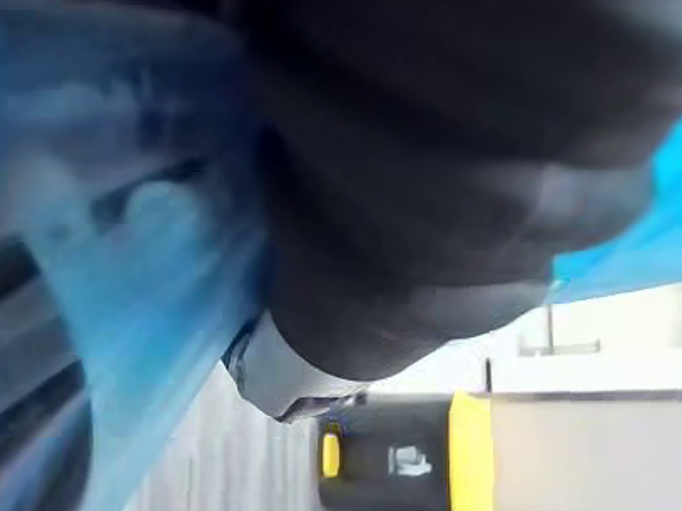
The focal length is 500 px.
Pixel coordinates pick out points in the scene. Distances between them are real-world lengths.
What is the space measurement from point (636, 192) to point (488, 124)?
1.8 cm

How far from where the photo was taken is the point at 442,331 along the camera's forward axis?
84 mm

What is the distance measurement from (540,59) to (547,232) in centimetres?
2.2

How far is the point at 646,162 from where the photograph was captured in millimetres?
60

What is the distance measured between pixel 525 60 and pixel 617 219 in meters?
0.024

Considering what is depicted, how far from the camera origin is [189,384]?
0.114 meters

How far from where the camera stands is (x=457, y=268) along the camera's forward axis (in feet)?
0.241

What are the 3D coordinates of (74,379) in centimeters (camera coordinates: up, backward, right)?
(-2.4, -9.3, -5.2)

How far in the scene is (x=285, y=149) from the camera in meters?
0.077

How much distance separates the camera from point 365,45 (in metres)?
0.063

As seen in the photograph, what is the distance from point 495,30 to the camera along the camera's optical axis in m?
0.058

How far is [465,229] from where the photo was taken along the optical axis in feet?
0.218

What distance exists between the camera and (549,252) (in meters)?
0.071

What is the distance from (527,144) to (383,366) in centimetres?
5.1

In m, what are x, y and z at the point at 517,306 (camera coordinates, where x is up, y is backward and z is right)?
(-0.008, -0.081, 0.027)

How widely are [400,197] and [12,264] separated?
2.25 inches

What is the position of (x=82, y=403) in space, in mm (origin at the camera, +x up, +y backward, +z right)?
(-29, -91, -50)
